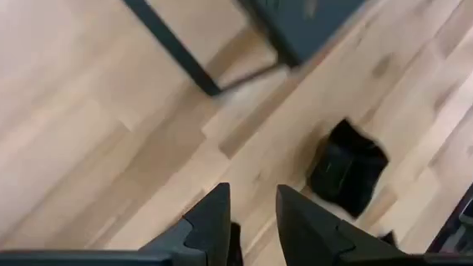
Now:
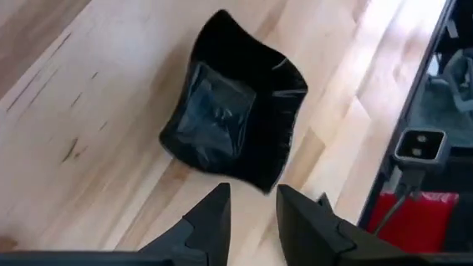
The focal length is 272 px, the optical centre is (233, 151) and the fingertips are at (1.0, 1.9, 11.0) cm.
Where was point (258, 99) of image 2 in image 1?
[355, 162]
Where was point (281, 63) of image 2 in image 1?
[371, 147]
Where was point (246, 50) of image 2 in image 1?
[354, 138]
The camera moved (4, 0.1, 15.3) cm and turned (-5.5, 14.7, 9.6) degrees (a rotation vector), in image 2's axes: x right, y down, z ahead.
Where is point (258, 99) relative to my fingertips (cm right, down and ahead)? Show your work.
In image 1: (355, 162)
Lens distortion: small
With the camera's turn undone = (355, 162) rotated by (5.5, -14.7, -9.6) degrees = (277, 123)
Disparity in y = 123 - 99 = 24 px
Pixels from centre = 123 - 151 = -28 px
Depth = (focal length · move down - pixels from centre · move ahead) / disparity = (272 · 0.1 - (-28) · 15.3) / 24 = (27.2 - (-428.4)) / 24 = 455.6 / 24 = 19.0 cm
Right of the camera = (x - centre x) · depth / focal length = (258 - 233) · 19.0 / 272 = 1.7 cm
Down from the camera = (y - centre y) · depth / focal length = (99 - 151) · 19.0 / 272 = -3.6 cm
Offset = (right, down, depth) - fingertips = (1.7, -3.6, 19.0) - (1.0, 1.9, 11.0) = (0.7, -5.5, 8.0) cm
Between the fingers? no
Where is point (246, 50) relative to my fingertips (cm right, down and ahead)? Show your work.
In image 1: (354, 138)
Lens distortion: small
With the camera's turn undone = (354, 138) rotated by (5.5, -14.7, -9.6) degrees = (273, 100)
Disparity in y = 100 - 50 = 50 px
Pixels from centre = 100 - 151 = -51 px
Depth = (focal length · move down - pixels from centre · move ahead) / disparity = (272 · 0.1 - (-51) · 15.3) / 50 = (27.2 - (-780.3)) / 50 = 807.5 / 50 = 16.1 cm
Right of the camera = (x - centre x) · depth / focal length = (246 - 233) · 16.1 / 272 = 0.8 cm
Down from the camera = (y - centre y) · depth / focal length = (50 - 151) · 16.1 / 272 = -6.0 cm
Offset = (right, down, depth) - fingertips = (0.8, -6.0, 16.1) - (1.0, 1.9, 11.0) = (-0.2, -7.9, 5.1) cm
Between the fingers? no
